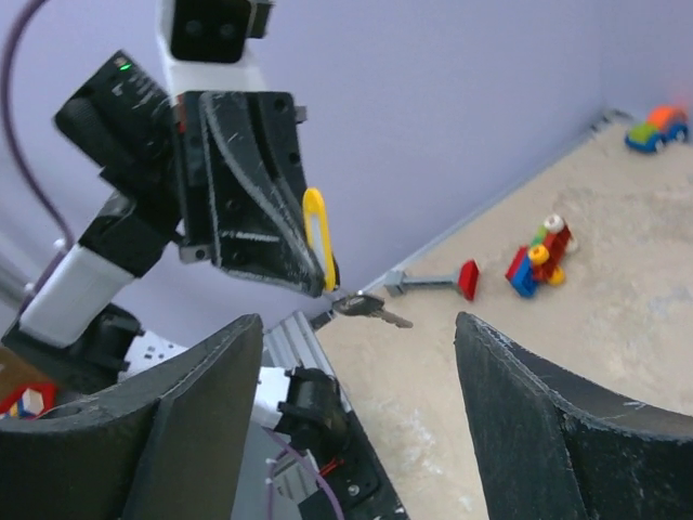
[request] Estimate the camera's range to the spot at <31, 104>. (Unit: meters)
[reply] Around 0.644m.
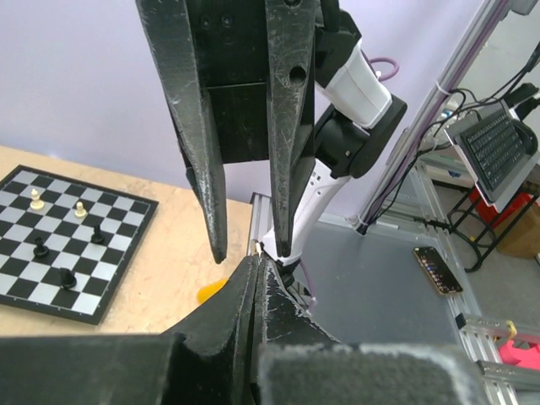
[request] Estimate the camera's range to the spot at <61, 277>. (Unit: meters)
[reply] Around 0.648m.
